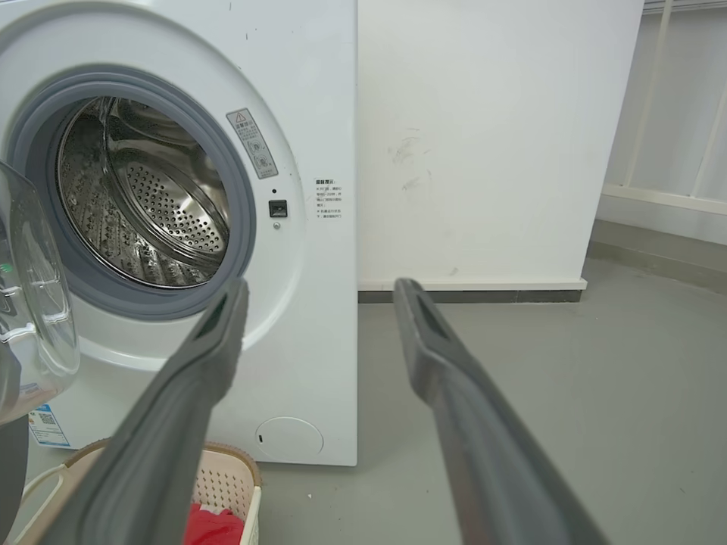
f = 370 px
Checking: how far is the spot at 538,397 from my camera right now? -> Roughly 0.848 meters.
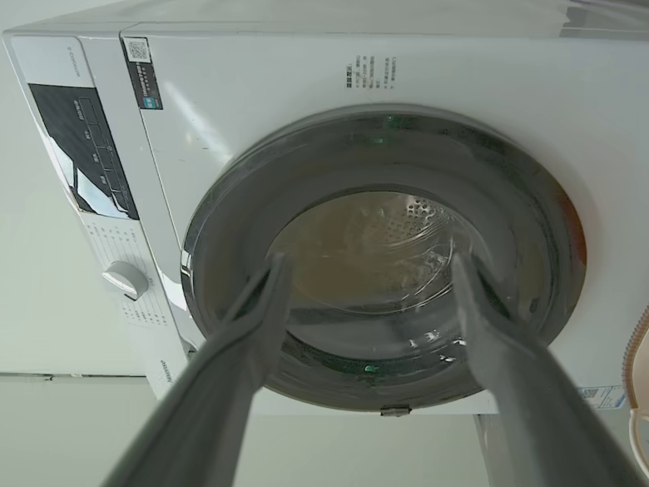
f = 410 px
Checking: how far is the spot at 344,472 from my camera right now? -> Roughly 1.309 meters.
